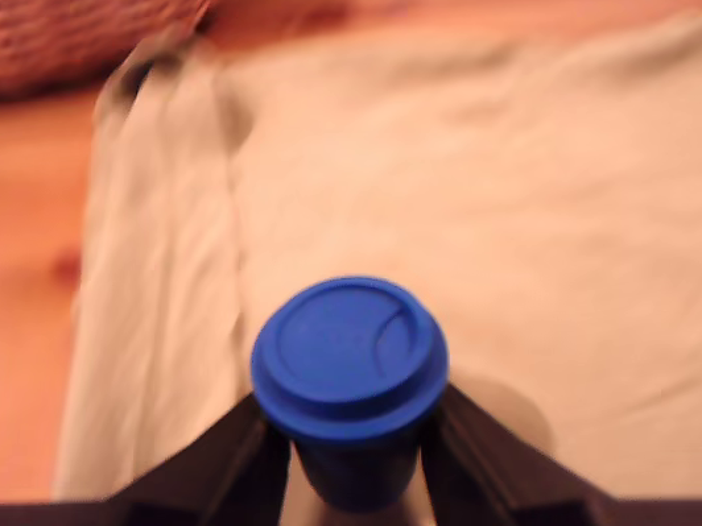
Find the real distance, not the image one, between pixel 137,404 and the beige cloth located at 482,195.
13.9 centimeters
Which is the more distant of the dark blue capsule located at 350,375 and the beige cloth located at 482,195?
The beige cloth
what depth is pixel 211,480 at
8.2 centimeters
